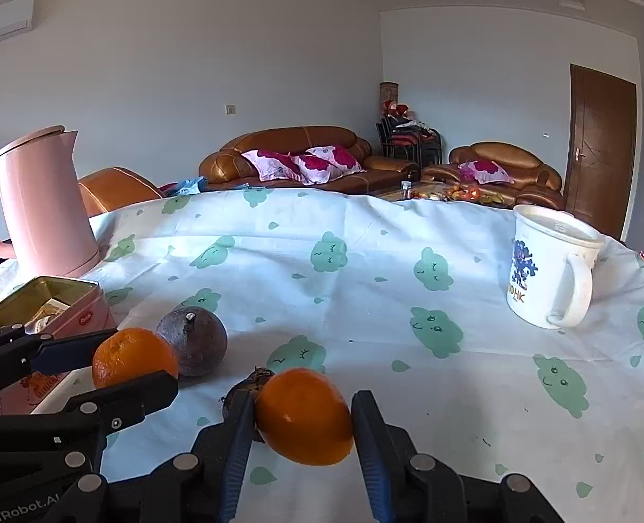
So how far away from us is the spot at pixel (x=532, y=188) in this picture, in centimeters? 278.9
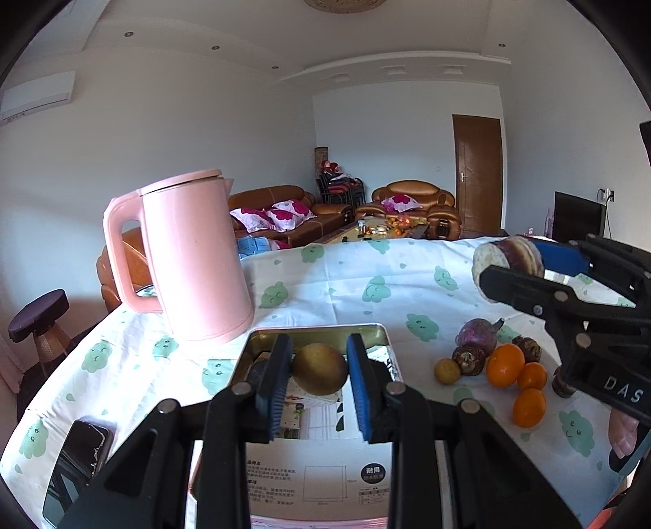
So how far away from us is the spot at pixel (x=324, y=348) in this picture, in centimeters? 11.1
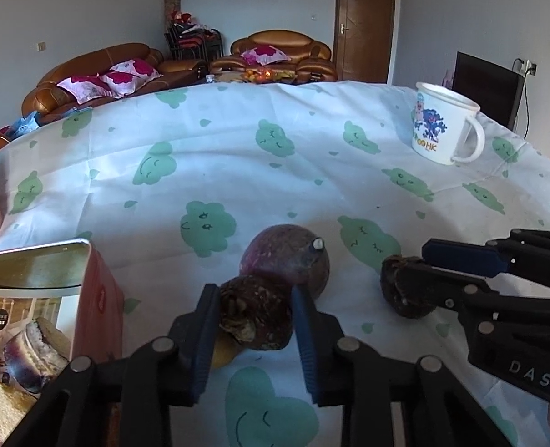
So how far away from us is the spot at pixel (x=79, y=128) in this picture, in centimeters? 27.0
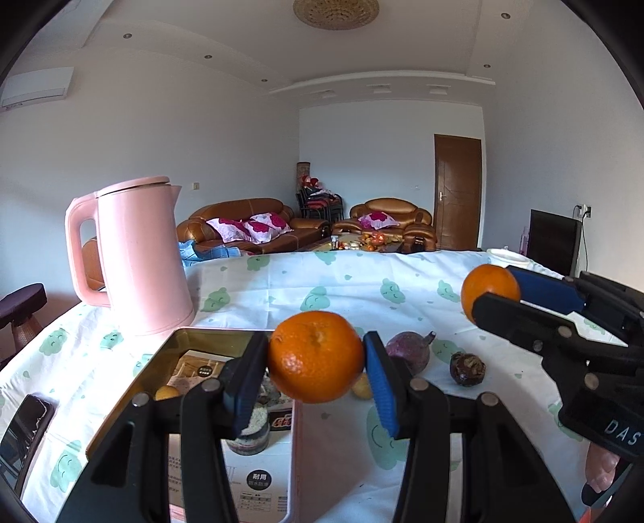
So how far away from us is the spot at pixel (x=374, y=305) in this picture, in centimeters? 39.4
